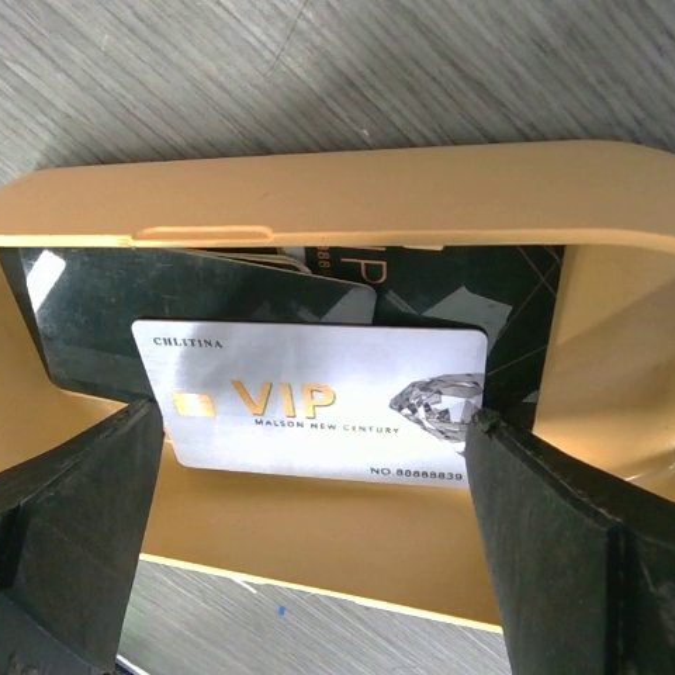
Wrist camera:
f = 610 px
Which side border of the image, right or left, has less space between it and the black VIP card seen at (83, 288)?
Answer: left
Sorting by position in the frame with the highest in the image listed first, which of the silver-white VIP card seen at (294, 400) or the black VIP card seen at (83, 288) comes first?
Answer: the black VIP card
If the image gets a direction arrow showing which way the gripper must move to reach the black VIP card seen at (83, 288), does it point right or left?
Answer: left
